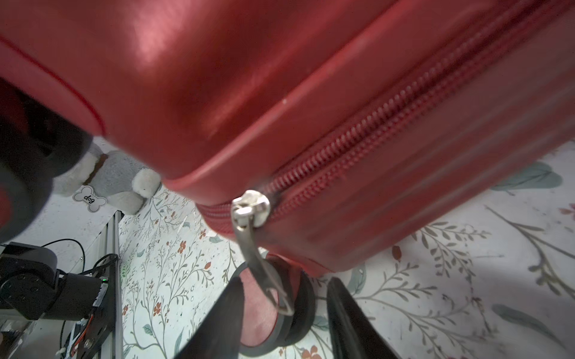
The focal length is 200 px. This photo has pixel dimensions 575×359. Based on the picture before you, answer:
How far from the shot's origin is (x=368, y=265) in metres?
0.15

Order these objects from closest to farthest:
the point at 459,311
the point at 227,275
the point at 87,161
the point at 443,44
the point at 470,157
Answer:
the point at 443,44
the point at 470,157
the point at 459,311
the point at 227,275
the point at 87,161

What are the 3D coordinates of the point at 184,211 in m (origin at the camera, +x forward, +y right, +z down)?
(0.370, -0.186, 0.060)

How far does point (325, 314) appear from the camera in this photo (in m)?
0.15

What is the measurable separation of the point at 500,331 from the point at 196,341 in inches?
5.86

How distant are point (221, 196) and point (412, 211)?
100 millimetres

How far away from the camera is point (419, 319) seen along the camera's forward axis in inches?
4.88

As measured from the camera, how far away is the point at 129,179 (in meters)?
0.47

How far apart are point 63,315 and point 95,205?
198 mm

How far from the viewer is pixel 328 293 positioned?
9.5cm

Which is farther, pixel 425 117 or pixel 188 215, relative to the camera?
pixel 188 215

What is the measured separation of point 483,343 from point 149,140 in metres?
0.18

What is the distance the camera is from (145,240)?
0.40 metres

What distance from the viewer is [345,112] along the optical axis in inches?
2.31

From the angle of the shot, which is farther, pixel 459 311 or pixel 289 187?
pixel 459 311

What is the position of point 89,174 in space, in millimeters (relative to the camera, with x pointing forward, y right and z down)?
(426, -415, -3)

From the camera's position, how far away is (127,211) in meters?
0.49
